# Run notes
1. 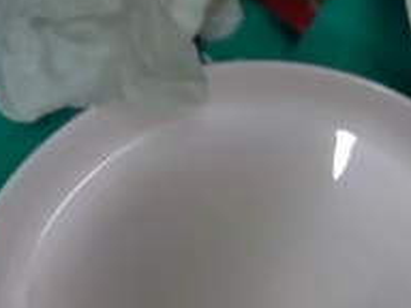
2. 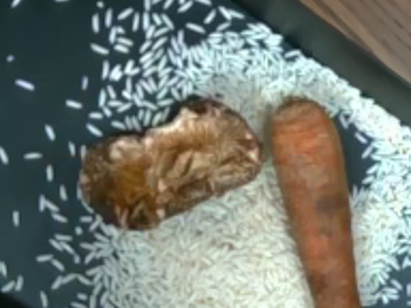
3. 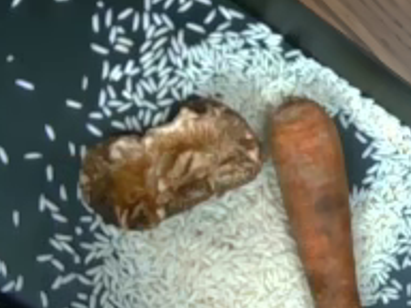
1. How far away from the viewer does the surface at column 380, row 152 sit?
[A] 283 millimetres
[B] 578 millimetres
[A]
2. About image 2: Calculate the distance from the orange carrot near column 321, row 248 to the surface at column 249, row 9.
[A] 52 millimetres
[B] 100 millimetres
[B]
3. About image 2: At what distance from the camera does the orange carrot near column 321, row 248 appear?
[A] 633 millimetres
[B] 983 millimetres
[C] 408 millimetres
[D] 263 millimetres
[D]
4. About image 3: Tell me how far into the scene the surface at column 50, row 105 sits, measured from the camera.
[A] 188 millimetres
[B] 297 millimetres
[B]
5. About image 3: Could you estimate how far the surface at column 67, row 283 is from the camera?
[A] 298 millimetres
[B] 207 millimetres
[A]
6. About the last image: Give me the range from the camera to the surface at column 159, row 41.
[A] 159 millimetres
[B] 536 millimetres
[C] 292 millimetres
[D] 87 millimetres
[C]
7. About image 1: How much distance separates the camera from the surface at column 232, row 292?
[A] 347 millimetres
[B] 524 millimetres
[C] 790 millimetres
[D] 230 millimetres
[D]
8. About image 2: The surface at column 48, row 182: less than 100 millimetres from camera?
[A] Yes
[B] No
[B]
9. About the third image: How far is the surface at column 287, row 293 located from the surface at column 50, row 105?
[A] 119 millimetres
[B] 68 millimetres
[A]
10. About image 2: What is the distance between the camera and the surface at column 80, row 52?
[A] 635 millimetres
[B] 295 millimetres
[B]
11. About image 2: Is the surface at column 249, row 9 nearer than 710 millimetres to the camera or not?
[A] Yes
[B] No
[A]
